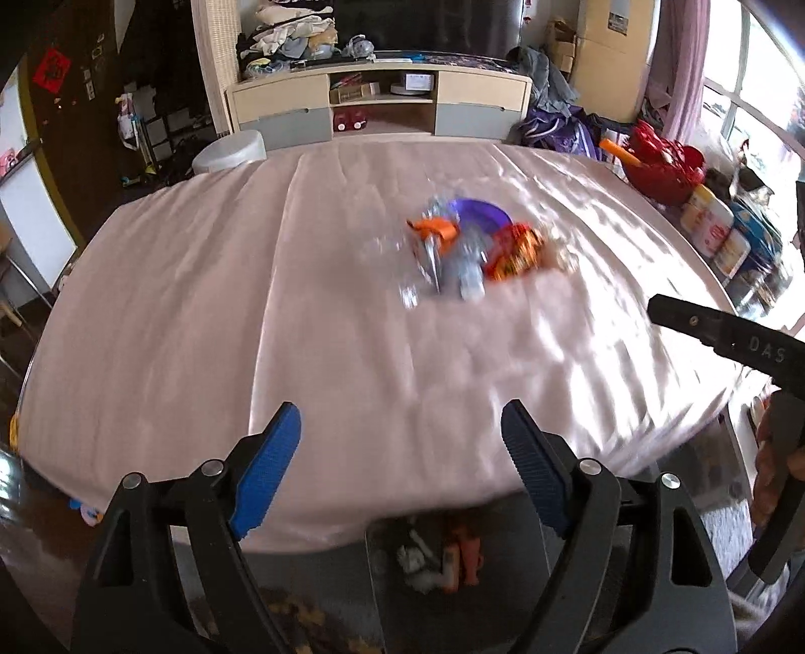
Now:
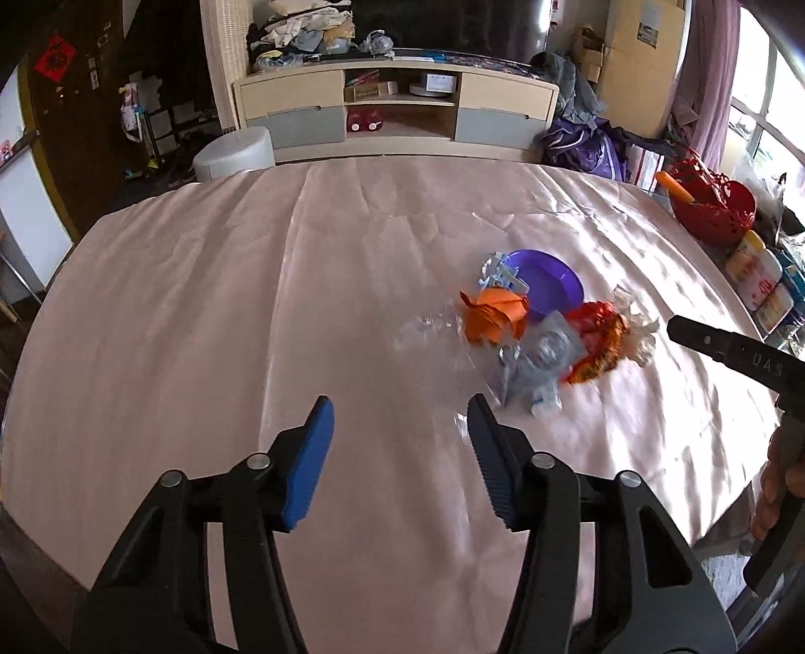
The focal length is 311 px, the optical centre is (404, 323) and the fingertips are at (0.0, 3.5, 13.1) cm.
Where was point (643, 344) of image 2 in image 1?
[561, 255]
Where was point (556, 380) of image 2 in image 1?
[478, 272]
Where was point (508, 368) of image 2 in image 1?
[436, 259]
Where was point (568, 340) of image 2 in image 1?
[481, 240]
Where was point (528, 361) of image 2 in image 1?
[453, 257]
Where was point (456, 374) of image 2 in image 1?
[409, 277]
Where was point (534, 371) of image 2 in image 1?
[457, 262]
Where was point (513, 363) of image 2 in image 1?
[440, 257]
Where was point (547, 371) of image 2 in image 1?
[466, 261]
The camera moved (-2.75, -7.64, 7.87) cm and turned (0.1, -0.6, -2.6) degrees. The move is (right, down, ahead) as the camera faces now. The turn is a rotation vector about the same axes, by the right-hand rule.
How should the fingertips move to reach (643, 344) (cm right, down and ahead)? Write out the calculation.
Match in image 1: (561, 255)
Lens distortion: too large to triangulate
Depth ~ 18.6 cm
Right of the camera ~ 18.4 cm
Down from the camera ~ 1.6 cm
From the fingertips = (right, down, depth) - fingertips = (18.4, 1.6, 18.6) - (0.0, 3.5, 13.1) = (18.4, -1.9, 5.5) cm
Would closing now pinch that exact spot? no
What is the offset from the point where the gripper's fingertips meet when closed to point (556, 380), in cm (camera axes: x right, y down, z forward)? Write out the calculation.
Match in image 1: (478, 272)
Lens distortion: too large to triangulate
Depth ~ 17.8 cm
Right of the camera ~ 9.7 cm
Down from the camera ~ 3.6 cm
From the fingertips = (right, down, depth) - fingertips = (9.7, 3.6, 17.8) - (0.0, 3.5, 13.1) = (9.7, 0.1, 4.7) cm
Would closing now pinch that exact spot? no
